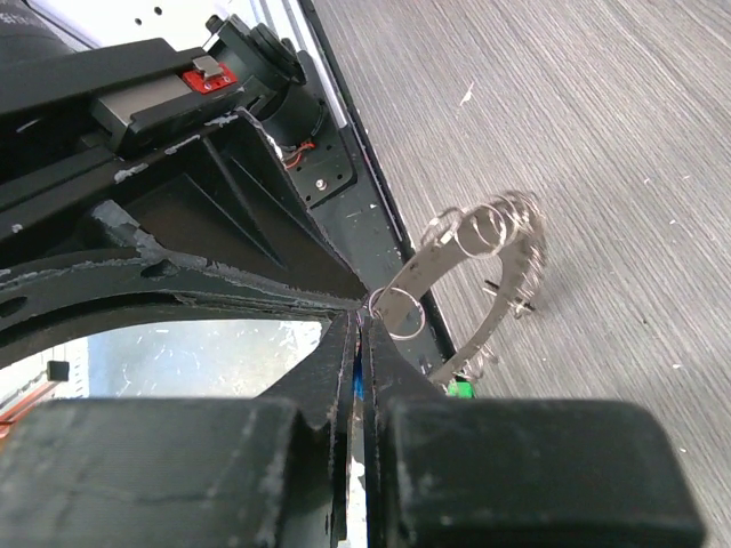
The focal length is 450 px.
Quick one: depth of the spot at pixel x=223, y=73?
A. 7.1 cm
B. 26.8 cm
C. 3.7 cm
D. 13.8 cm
D
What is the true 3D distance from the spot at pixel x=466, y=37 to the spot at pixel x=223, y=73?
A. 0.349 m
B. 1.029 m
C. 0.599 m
A
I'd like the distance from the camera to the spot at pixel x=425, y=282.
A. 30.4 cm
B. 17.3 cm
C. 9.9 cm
B
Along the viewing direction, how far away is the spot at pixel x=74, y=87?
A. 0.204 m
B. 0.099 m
B
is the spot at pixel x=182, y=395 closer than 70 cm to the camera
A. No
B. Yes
B
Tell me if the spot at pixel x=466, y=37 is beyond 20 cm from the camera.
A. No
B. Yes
B
